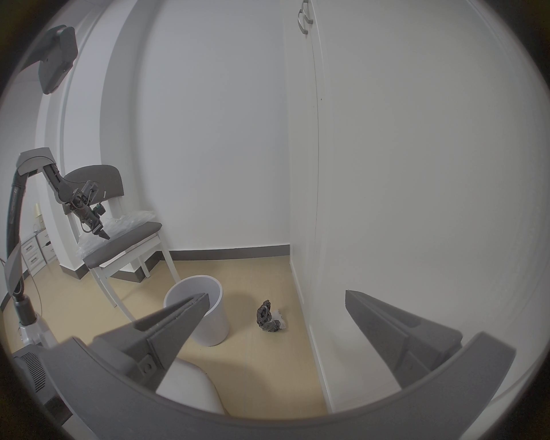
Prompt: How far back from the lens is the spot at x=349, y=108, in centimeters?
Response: The camera is 16 cm from the spot at x=349, y=108.

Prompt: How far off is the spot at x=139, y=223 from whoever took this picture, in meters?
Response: Somewhere near 0.55 m.

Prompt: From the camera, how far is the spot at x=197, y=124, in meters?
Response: Around 0.74 m.

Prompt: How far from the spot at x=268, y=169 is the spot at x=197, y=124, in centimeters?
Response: Looks like 53 cm.

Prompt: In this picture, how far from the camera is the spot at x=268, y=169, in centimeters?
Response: 87 cm.

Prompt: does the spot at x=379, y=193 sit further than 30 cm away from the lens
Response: No

